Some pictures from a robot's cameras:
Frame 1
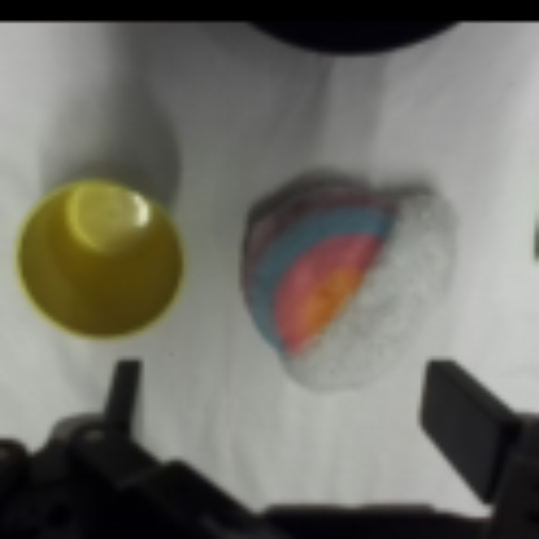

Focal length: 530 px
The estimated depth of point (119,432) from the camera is 109 mm.
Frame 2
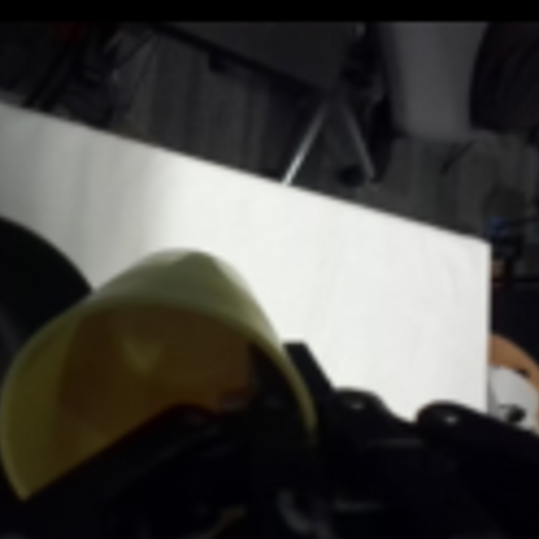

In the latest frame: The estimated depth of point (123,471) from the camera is 94 mm.
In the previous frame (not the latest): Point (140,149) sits 299 mm from the camera.
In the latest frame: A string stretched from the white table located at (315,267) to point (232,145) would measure 906 mm.
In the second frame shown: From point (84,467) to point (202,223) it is 309 mm.
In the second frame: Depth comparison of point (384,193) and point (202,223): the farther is point (384,193).
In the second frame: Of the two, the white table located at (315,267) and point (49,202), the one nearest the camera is point (49,202).
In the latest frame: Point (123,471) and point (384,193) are 1521 mm apart.
